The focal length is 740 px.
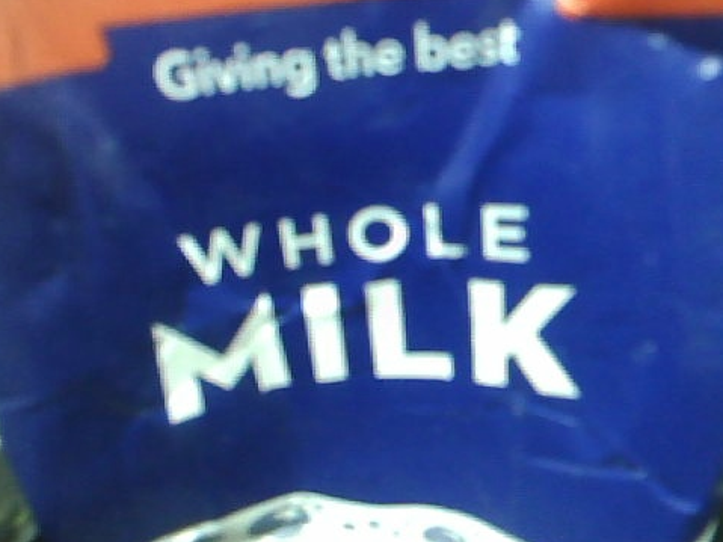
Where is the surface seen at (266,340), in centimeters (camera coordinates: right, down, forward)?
(-0.8, 0.6, 6.4)

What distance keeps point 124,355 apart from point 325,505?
0.079ft

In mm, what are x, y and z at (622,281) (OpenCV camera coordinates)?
(21, 1, 60)

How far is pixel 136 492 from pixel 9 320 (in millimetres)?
20

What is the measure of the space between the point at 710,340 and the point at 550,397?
0.014m

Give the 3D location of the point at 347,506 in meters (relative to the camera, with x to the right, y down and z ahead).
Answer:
(-0.001, 0.023, 0.073)

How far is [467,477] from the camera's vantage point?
7.1cm

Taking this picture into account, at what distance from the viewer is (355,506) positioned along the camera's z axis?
0.241 ft

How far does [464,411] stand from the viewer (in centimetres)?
6.8

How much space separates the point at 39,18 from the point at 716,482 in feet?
0.222

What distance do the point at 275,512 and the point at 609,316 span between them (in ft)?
0.120

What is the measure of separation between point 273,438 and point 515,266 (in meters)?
0.027

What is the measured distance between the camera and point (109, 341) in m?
0.063

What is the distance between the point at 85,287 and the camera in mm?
60

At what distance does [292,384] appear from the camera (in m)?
0.066

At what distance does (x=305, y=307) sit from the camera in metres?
0.063

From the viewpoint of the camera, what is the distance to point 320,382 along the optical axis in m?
0.066

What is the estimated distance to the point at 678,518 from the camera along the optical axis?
0.070m
